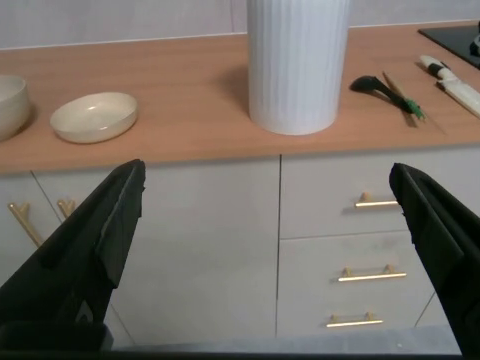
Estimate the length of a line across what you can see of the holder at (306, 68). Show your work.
Physical size ≈ 12.8 cm
Edges: (248, 68), (342, 68)
Size in the image = 342 - 248 = 94 px
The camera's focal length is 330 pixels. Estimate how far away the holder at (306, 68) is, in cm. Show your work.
Depth = focal length · physical size / size in the image = 330 · 12.8 / 94 = 44.9 cm
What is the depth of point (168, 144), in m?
0.47
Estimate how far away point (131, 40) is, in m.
0.91
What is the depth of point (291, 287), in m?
0.75
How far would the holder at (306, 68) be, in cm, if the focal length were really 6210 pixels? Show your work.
Depth = focal length · physical size / size in the image = 6210 · 12.8 / 94 = 845.6 cm
